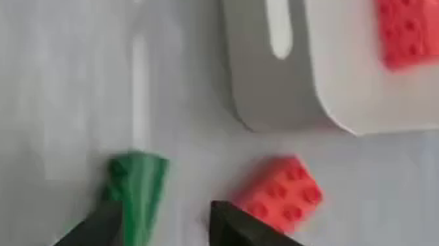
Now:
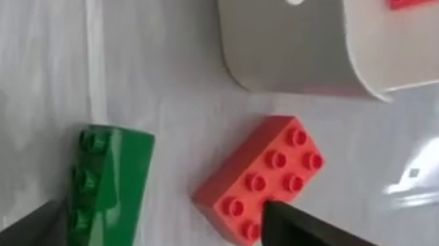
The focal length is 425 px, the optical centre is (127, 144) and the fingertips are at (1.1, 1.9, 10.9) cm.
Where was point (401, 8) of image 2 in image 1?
[398, 70]
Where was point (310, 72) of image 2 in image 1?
[294, 110]
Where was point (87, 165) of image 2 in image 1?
[113, 183]
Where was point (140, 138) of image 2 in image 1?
[157, 162]
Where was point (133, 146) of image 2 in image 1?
[152, 169]
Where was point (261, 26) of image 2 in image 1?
[259, 77]
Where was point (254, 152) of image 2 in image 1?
[260, 185]
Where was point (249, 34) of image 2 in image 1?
[251, 85]
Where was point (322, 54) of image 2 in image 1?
[300, 95]
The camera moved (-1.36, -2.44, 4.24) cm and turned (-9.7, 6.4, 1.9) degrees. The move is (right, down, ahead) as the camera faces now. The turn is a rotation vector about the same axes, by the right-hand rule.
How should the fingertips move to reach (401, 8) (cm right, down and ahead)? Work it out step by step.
Match in image 1: (398, 70)
Lens distortion: small
With the camera's turn undone = (398, 70) rotated by (9.7, -6.4, -1.9) degrees = (342, -8)
Shift in x = 342 - 401 = -59 px
Pixels from centre = 342 - 127 = 215 px
Depth = (focal length × move right - pixels from centre × move ahead) / shift = (425 × (-1.36) - 215 × 4.24) / (-59) = (-578 - 911.6) / (-59) = -1489.6 / (-59) = 25.2 cm
Right of the camera ≈ 16.5 cm
Down from the camera ≈ -8.2 cm
Offset = (right, down, depth) - fingertips = (16.5, -8.2, 25.2) - (1.1, 1.9, 10.9) = (15.4, -10.1, 14.3) cm
Would the fingertips close on that exact spot? no
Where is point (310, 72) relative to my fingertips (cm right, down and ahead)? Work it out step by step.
Match in image 1: (294, 110)
Lens distortion: small
With the camera's turn undone = (294, 110) rotated by (9.7, -6.4, -1.9) degrees = (243, 34)
Shift in x = 243 - 310 = -67 px
Pixels from centre = 243 - 127 = 116 px
Depth = (focal length × move right - pixels from centre × move ahead) / shift = (425 × (-1.36) - 116 × 4.24) / (-67) = (-578 - 491.84) / (-67) = -1069.84 / (-67) = 16.0 cm
Right of the camera = (x - centre x) × depth / focal length = (310 - 127) × 16.0 / 425 = 6.9 cm
Down from the camera = (y - centre y) × depth / focal length = (72 - 144) × 16.0 / 425 = -2.7 cm
Offset = (right, down, depth) - fingertips = (6.9, -2.7, 16.0) - (1.1, 1.9, 10.9) = (5.8, -4.6, 5.1) cm
Would the fingertips close on that exact spot? no
